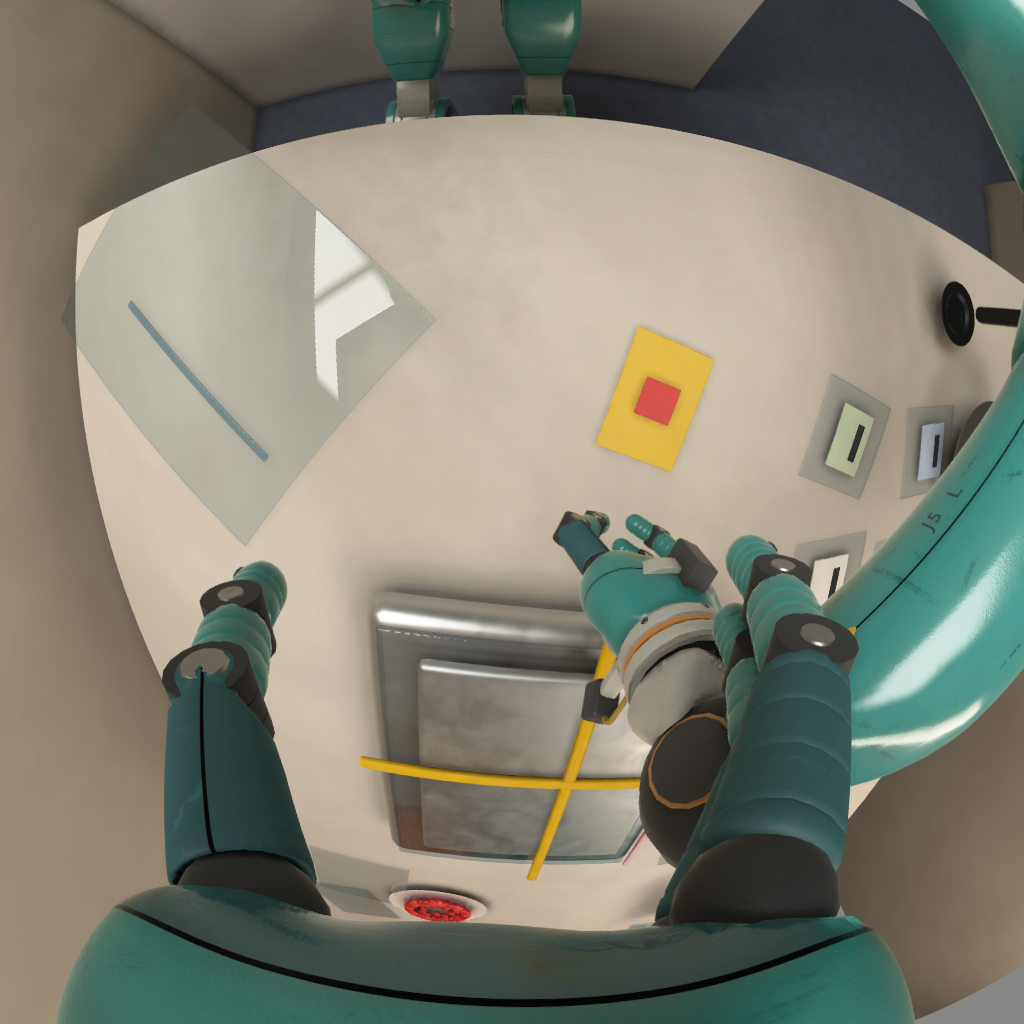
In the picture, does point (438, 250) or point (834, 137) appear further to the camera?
point (834, 137)

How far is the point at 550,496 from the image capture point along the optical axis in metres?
0.474

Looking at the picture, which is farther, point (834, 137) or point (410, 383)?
point (834, 137)

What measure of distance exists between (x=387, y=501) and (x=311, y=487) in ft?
0.300

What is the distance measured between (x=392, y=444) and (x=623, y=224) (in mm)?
328

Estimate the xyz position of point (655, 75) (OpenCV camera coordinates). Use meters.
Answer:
(0.383, -1.166, 0.752)

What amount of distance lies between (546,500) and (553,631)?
14.3 centimetres

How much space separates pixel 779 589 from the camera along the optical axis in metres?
0.086

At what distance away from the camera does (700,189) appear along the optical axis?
35.4 centimetres

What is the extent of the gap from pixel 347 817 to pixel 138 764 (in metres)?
0.460

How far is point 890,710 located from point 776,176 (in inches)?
20.99

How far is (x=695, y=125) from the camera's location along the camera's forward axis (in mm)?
831

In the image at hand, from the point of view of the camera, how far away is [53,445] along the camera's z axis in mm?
459

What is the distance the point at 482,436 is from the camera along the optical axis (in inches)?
17.79

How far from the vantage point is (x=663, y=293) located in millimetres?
397

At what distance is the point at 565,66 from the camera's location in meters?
0.426

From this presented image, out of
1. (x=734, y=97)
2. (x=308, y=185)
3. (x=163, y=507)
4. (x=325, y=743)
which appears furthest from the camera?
(x=734, y=97)

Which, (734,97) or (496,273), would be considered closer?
(496,273)

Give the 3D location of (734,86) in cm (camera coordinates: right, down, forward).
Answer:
(64.2, -122.8, 76.5)

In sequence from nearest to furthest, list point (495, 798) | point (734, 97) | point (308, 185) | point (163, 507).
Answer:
point (308, 185) < point (163, 507) < point (495, 798) < point (734, 97)

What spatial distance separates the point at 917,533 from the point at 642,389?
35.4 cm

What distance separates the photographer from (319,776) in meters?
0.660

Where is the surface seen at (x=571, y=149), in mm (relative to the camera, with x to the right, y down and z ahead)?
(59, -362, 345)
